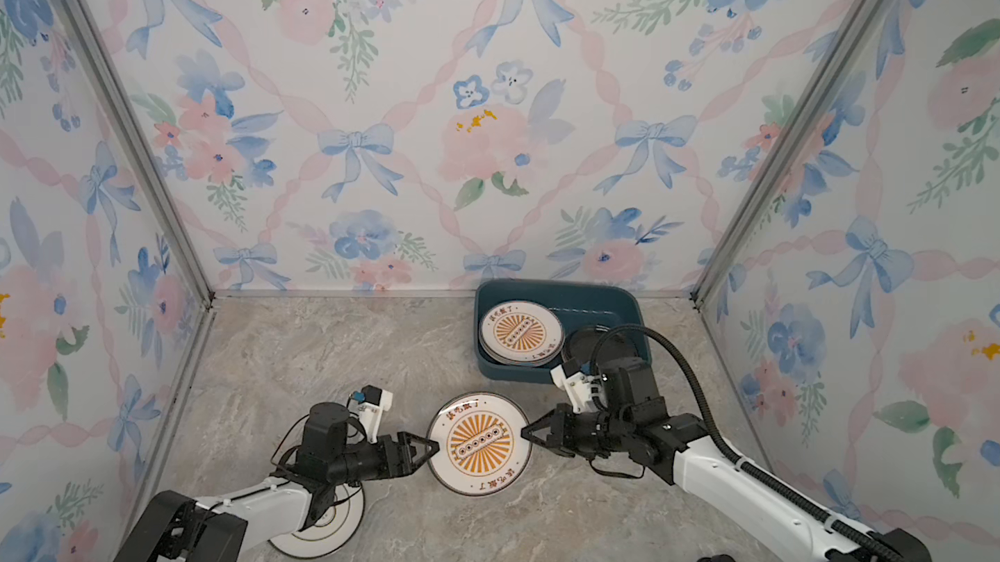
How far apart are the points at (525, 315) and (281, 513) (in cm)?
72.7
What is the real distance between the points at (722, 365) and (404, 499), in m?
0.78
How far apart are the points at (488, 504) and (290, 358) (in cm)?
51.4
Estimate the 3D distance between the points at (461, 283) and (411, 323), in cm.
16.9
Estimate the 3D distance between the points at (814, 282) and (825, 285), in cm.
3.2
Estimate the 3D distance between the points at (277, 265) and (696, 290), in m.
1.00
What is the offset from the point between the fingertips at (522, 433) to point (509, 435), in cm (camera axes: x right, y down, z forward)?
-1.9, 0.7, 1.4
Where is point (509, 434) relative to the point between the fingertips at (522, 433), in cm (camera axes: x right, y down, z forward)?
-2.0, 0.5, 1.6
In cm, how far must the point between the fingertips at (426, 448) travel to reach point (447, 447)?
3.6
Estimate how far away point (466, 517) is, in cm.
89.5
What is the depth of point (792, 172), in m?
0.98
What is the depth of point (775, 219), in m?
1.02
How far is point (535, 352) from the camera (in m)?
1.09
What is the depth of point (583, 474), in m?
0.95
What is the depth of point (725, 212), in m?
1.10
